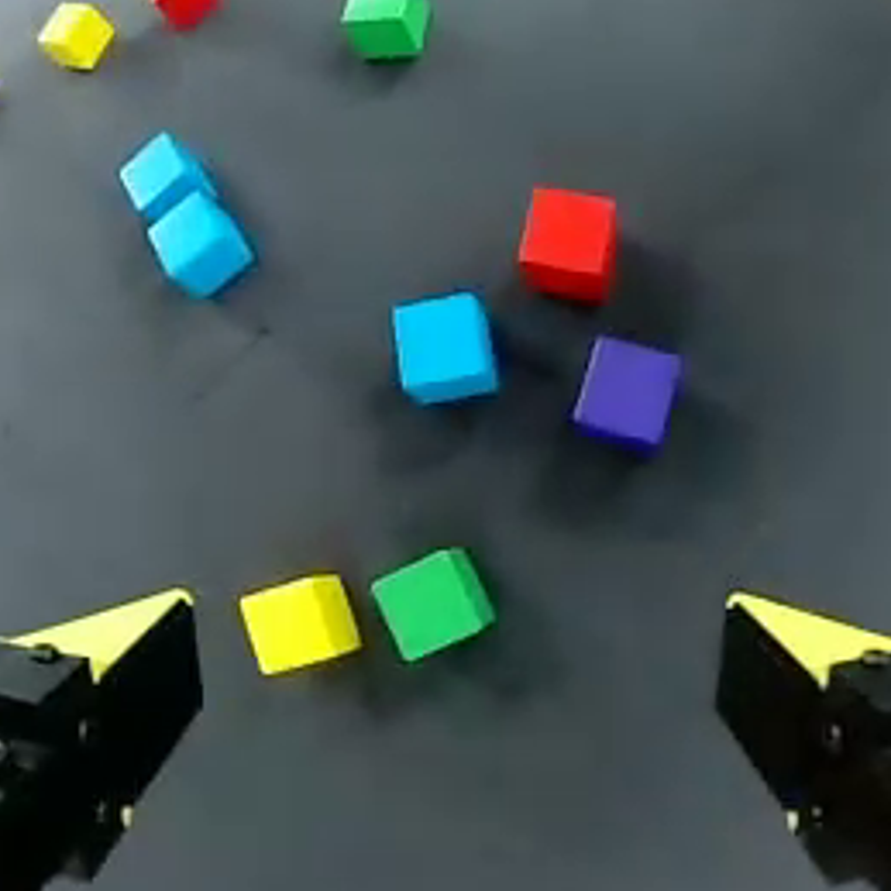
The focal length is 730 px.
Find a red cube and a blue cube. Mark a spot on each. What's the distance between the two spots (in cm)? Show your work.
Red cube: at (565, 259), depth: about 25.3 cm
Blue cube: at (442, 335), depth: about 25.5 cm
Gap in the image plane: about 5.1 cm
Depth gap = 25.5 - 25.3 = 0.2 cm
Total distance = sqrt(gap in the image plane^2 + depth gap^2) = sqrt(5.1^2 + 0.2^2) = 5.1 cm
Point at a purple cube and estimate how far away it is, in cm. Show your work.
Pixel: (624, 397)
Edge pixels: (614, 438), (640, 348)
Span in the image = sqrt((640 - 614)^2 + (438 - 348)^2) = 94 px
Physical span: about 3.1 cm
Distance = focal length * physical span / span in the image = 730 * 3.1 / 94 = 24.1 cm
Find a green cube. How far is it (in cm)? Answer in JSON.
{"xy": [435, 603], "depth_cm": 23.1}
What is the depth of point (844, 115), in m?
0.274
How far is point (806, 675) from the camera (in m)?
0.077
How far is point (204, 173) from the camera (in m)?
0.331
